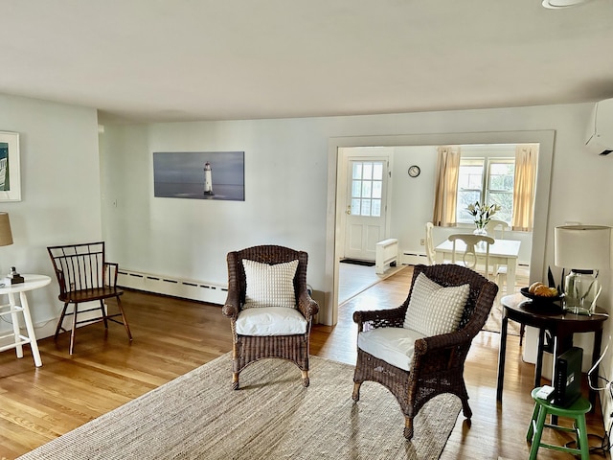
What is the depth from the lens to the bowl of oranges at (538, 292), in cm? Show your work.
Opposite edges: (523, 287), (558, 300)
Real size across the line of sight ≈ 25.3 cm
Apparent size = √((558 − 523)² + (300 − 287)²) = 37 px
Focal length ≈ 440 px
Distance = focal length × real size ÷ apparent size = 440 × 25.3 ÷ 37 = 300.9 cm
